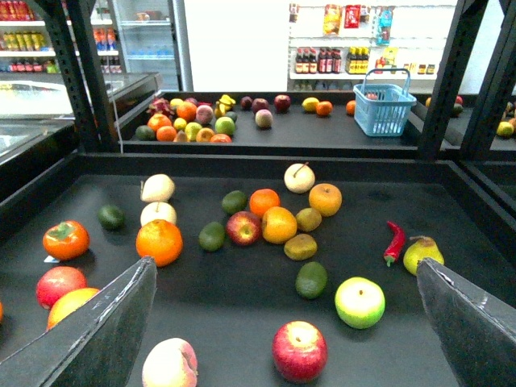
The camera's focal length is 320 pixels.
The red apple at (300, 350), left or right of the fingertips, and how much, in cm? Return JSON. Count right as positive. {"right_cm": 5}
